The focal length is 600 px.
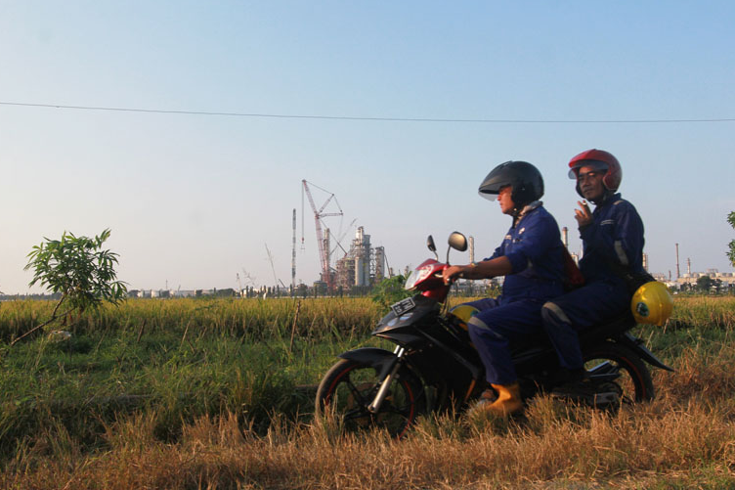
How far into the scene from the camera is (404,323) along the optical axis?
4183 millimetres

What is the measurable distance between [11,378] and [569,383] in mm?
4483

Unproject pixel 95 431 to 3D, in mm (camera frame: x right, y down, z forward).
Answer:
(-2043, 1402, 4526)

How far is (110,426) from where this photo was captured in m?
4.15

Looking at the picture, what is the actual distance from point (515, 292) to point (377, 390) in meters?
1.24

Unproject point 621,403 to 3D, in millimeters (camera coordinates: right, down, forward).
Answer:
(1836, 1146, 4303)

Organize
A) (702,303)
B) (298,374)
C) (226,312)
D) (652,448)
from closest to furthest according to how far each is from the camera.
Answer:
(652,448) → (298,374) → (226,312) → (702,303)

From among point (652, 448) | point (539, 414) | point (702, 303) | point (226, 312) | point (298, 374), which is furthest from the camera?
point (702, 303)

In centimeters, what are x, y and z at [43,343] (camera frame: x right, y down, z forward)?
(-351, 107, 653)

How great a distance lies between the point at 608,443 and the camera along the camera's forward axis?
11.1ft

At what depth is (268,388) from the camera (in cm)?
490

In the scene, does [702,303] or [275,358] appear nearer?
[275,358]

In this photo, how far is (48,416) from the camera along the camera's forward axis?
177 inches

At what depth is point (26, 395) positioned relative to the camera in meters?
4.83

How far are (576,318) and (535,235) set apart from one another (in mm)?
649

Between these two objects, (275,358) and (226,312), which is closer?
(275,358)

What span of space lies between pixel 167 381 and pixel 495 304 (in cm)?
277

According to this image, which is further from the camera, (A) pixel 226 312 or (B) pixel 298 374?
(A) pixel 226 312

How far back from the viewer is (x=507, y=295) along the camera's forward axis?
4.47 meters

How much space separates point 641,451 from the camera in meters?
3.24

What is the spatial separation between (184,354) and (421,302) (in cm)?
325

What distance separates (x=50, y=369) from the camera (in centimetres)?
656

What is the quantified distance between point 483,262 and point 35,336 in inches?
318
